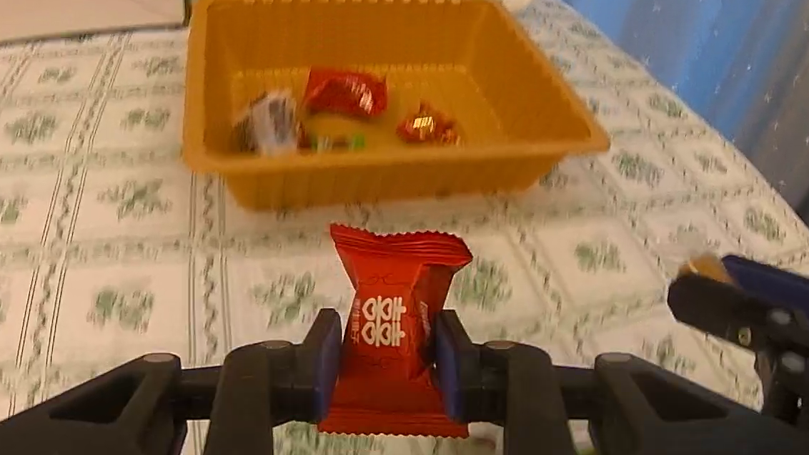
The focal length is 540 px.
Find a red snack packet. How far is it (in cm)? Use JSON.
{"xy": [401, 274], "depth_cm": 14.6}
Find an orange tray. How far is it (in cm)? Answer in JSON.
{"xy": [457, 54], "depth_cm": 48.5}
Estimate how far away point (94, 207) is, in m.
0.313
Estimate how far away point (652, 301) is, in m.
0.320
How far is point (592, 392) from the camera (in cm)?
8.8
